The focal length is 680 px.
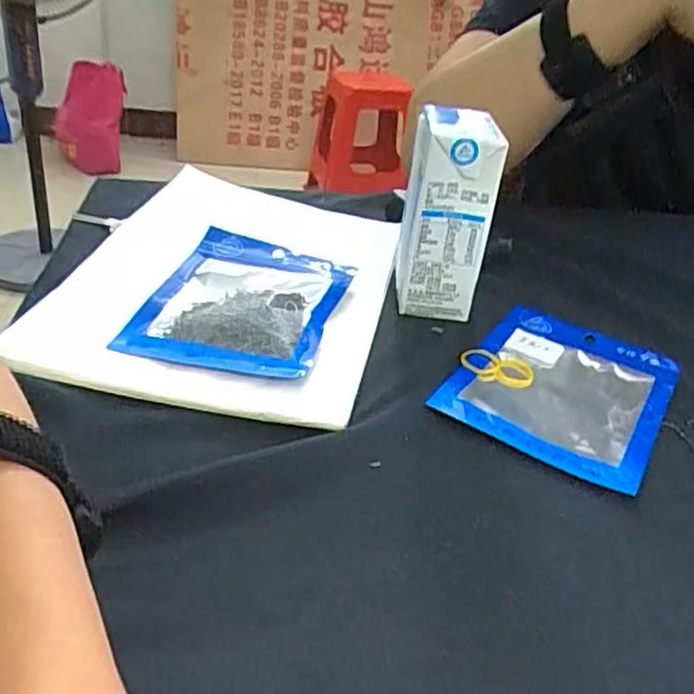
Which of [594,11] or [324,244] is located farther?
[324,244]

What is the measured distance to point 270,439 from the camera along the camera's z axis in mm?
285

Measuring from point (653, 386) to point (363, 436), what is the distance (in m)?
0.164

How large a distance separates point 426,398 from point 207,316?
120 mm

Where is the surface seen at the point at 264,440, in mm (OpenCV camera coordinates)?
(-34, 39, 284)

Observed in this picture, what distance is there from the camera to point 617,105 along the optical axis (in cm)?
46.9

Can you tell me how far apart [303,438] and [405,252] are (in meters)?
0.152

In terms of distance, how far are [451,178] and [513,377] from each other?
10.8 centimetres

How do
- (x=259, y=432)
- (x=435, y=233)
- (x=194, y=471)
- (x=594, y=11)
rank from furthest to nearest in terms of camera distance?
(x=594, y=11), (x=435, y=233), (x=259, y=432), (x=194, y=471)

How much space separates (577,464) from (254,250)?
0.742 feet

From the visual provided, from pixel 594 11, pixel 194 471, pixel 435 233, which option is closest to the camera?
pixel 194 471

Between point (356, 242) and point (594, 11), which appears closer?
point (594, 11)

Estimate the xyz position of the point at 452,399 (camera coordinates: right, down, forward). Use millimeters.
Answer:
(50, 25, 324)

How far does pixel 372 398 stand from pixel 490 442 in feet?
0.190

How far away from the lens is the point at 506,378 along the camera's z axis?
354 mm

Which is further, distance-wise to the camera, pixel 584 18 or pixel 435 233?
pixel 584 18

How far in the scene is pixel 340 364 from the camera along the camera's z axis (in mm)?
375

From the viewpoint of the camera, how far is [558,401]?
0.345 m

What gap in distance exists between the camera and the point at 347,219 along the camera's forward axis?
0.523 metres

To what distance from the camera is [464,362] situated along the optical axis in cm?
35.9

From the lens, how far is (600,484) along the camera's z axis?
289 mm

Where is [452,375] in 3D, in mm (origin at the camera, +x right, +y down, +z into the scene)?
(53, 14, 346)

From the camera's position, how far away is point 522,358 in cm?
37.5
